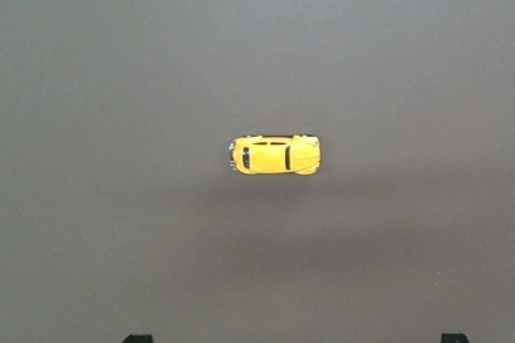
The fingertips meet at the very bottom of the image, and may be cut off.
TCP correction for the yellow beetle car seen at x=256, y=155: 76mm to the left, then 29mm up
distance camera to the yellow beetle car seen at x=256, y=155: 578mm
